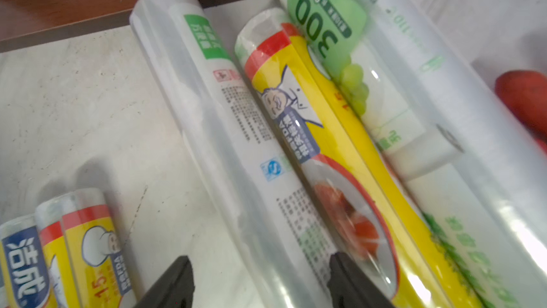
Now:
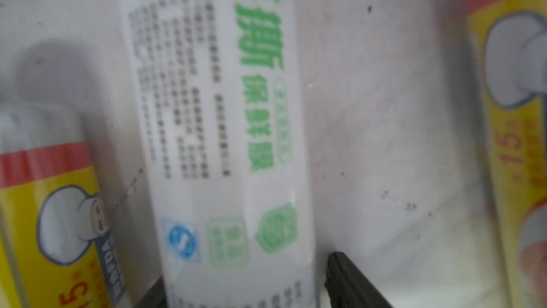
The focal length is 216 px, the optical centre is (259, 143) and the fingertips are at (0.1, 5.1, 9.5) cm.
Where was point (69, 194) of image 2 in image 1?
[96, 230]
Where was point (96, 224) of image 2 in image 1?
[110, 247]
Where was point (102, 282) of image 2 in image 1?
[114, 279]
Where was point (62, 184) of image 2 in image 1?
[93, 225]
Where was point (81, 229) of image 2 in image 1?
[102, 248]
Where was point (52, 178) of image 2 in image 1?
[88, 222]
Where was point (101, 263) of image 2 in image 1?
[113, 268]
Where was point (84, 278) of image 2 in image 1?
[104, 274]
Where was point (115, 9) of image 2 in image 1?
[119, 134]
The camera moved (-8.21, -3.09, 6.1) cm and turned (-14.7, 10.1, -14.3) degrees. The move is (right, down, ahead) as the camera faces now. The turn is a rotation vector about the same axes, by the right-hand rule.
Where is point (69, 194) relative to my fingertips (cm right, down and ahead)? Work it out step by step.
In image 1: (96, 230)
Lens distortion: small, but non-square pixels can throw off triangulation
Estimated depth ~ 7.9 cm
Right of the camera ~ -7.0 cm
Down from the camera ~ 1.7 cm
From the fingertips = (right, down, depth) - fingertips = (-7.0, 1.7, 7.9) - (0.1, 5.1, 9.5) = (-7.1, -3.4, -1.6) cm
Is that point where the fingertips would close? no
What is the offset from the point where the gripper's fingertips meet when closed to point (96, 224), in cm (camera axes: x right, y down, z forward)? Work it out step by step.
In image 1: (110, 247)
Lens distortion: small, but non-square pixels can throw off triangulation
Estimated depth ~ 8.7 cm
Right of the camera ~ -6.6 cm
Down from the camera ~ 3.1 cm
From the fingertips = (right, down, depth) - fingertips = (-6.6, 3.1, 8.7) - (0.1, 5.1, 9.5) = (-6.7, -2.0, -0.8) cm
Is that point where the fingertips would close? no
